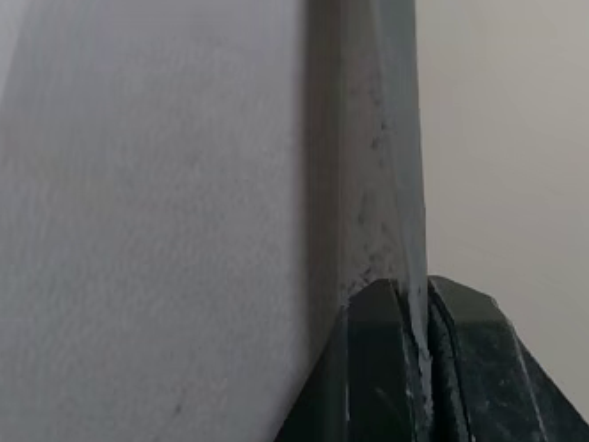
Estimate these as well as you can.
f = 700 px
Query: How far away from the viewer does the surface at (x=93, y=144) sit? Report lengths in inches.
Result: roughly 4.3 inches
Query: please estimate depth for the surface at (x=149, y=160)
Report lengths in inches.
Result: roughly 4.3 inches
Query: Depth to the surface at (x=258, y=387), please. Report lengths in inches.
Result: roughly 3.8 inches
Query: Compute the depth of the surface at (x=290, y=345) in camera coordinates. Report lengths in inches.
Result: roughly 3.9 inches
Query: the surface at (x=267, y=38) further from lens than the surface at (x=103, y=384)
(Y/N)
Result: Y
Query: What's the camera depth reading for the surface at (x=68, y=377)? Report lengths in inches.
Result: roughly 3.6 inches
